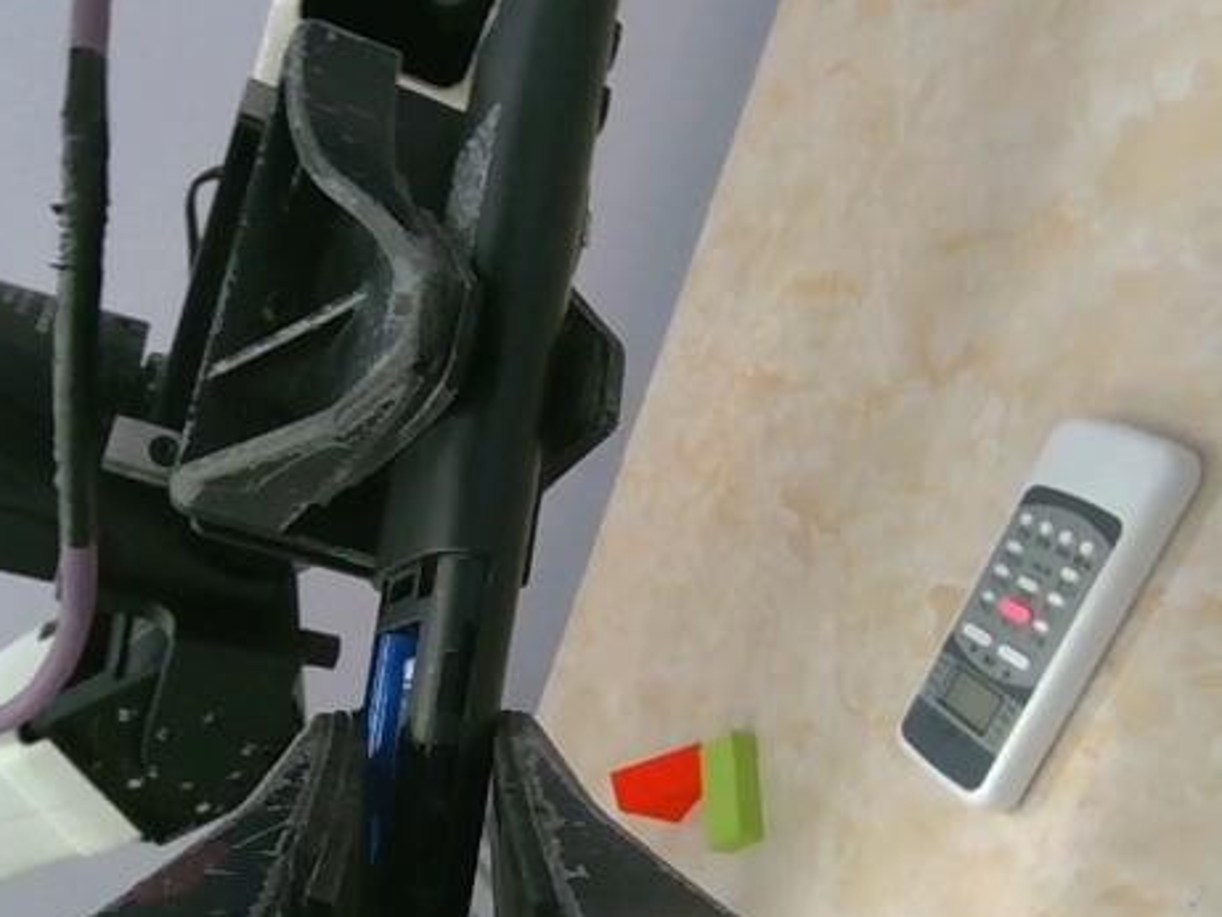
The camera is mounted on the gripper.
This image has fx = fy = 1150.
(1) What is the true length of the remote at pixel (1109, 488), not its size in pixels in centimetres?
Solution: 13.2
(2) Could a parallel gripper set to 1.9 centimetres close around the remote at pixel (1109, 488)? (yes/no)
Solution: No
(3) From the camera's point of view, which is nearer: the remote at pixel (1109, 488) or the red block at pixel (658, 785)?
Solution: remote
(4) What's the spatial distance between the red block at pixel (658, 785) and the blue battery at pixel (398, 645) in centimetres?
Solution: 43.6
